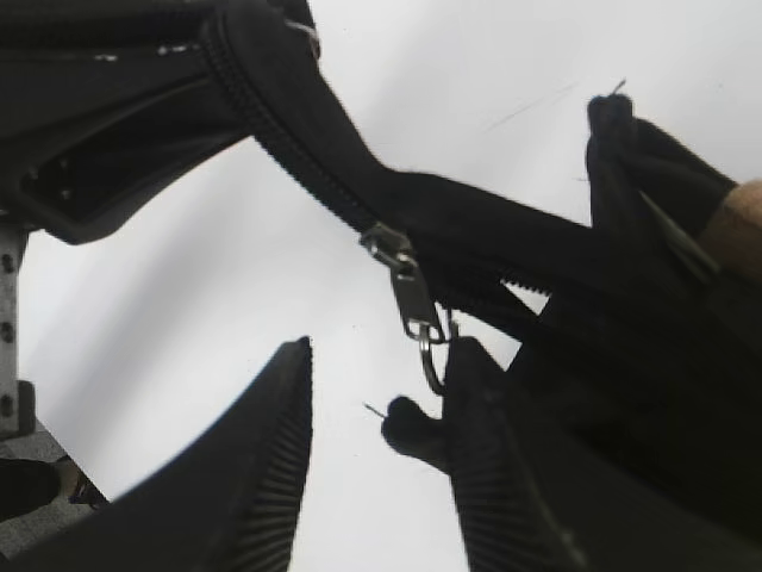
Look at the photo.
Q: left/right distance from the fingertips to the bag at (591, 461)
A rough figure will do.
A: Roughly 1 in right.
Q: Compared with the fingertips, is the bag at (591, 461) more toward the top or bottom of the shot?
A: The bag at (591, 461) is closer to the bottom edge than the fingertips.
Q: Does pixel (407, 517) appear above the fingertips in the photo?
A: No.
